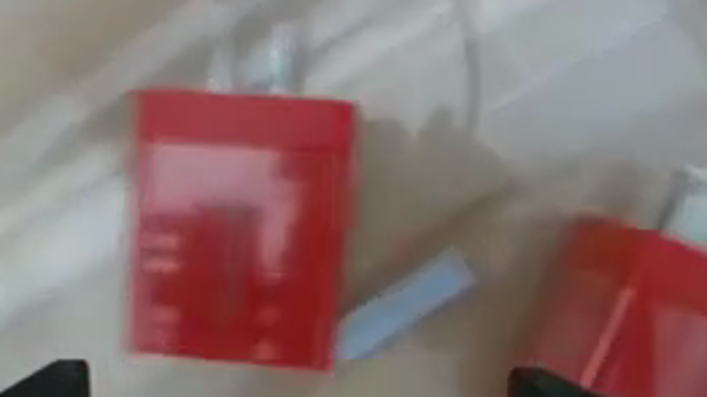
[request] Which of the surface at (657, 392) and the surface at (462, 279) is the camera farther from?
[reply] The surface at (462, 279) sits farther back.
[request] Distance of the surface at (192, 365) from the lens?
[reply] The camera is 207 millimetres from the surface at (192, 365).
[request] Looking at this photo, would you say the surface at (241, 355) is nearer to the camera than the surface at (6, 9)? Yes or no?
[reply] yes
[request] What distance separates the surface at (6, 9) from the surface at (462, 279)?
[reply] ~126 millimetres
[request] Tell me how far it is between the surface at (192, 365) and the surface at (241, 355).
[reply] About 36 millimetres apart.
[request] In this picture, how far from the camera is the surface at (487, 217)?
[reply] The surface at (487, 217) sits about 208 millimetres away.
[request] How far into the scene is the surface at (28, 36), counting from the camera?
[reply] It's 204 millimetres away.
[request] Let me check the distance from the surface at (487, 217) to the surface at (657, 392).
[reply] Roughly 59 millimetres in a straight line.
